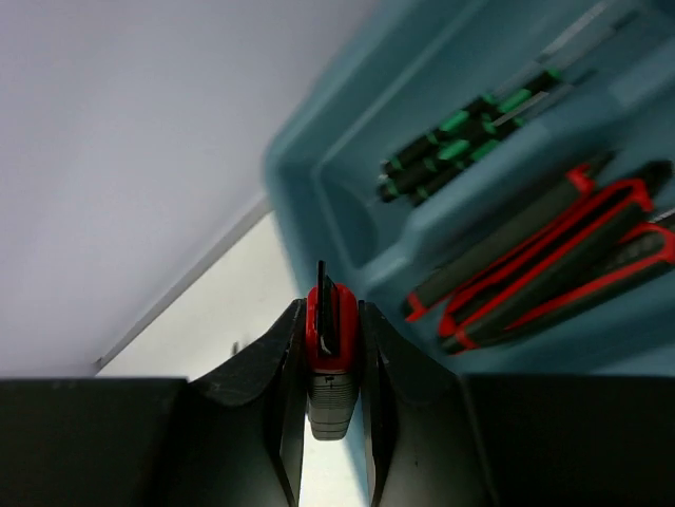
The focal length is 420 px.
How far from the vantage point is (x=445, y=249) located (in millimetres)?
274

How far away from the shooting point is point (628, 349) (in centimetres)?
23.9

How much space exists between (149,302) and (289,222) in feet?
1.649

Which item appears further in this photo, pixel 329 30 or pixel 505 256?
pixel 329 30

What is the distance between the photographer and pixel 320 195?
13.97 inches

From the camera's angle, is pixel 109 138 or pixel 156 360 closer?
pixel 109 138

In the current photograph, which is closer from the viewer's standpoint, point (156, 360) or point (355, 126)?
point (355, 126)

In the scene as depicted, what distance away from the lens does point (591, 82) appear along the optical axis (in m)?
0.259

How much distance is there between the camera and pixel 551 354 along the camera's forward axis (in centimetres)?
26.5

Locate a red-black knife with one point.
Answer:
[333, 336]

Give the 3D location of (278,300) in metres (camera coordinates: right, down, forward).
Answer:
(-0.062, 0.055, 0.473)

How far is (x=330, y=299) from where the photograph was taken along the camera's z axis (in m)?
0.118

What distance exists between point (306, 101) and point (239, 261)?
0.271m

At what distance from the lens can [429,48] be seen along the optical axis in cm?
28.9

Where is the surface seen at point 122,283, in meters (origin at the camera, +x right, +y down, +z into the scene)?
(-0.326, 0.049, 0.638)

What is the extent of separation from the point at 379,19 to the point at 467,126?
0.096 metres

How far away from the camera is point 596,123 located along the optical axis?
0.679 feet

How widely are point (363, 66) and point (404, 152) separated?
7.5 cm
